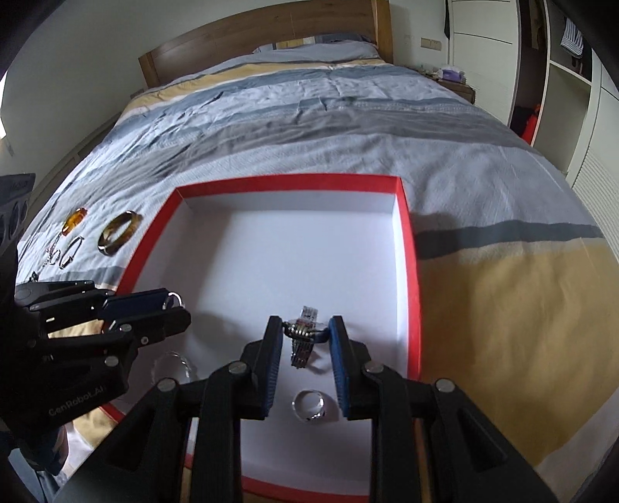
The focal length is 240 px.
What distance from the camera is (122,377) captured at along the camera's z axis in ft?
0.238

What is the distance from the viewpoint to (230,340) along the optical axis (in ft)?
0.488

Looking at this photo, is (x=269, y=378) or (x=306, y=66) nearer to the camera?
(x=269, y=378)

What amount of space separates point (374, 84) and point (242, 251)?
65.9 cm

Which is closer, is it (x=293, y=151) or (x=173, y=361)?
(x=173, y=361)

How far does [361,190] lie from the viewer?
0.176 m

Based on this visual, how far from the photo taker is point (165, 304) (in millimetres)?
148

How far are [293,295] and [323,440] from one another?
0.097 m

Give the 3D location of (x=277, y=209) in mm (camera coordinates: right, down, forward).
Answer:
(-26, -45, 209)

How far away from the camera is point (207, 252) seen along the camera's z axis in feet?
0.644

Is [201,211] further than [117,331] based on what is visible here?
Yes

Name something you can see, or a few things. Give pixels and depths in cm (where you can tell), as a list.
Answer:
- nightstand [453, 83]: 97.4 cm
- twisted thin bracelet [174, 366]
- bed [310, 116]: 36.8 cm
- silver ring [308, 404]
- brown bangle [118, 232]
- wooden headboard [252, 43]

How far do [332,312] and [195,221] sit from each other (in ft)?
0.539

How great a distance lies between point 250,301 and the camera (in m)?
0.163

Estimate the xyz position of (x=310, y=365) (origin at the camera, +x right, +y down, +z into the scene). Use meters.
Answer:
(0.003, 0.063, 0.132)

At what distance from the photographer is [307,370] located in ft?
0.430

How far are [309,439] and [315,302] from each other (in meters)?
0.089

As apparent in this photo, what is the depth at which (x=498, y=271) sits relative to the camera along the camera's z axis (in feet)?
0.442
